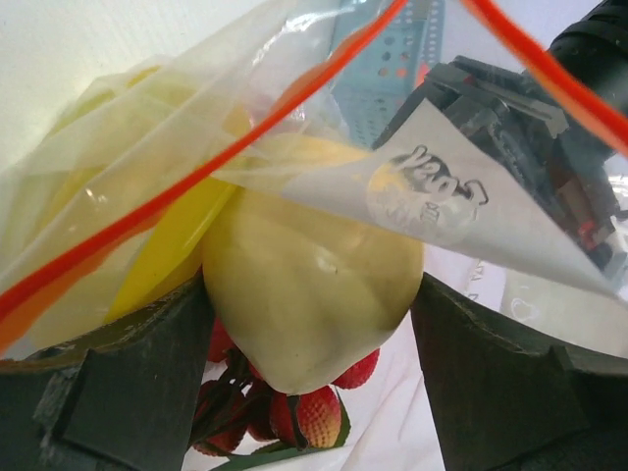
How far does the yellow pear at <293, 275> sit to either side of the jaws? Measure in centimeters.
0.5 cm to the left.
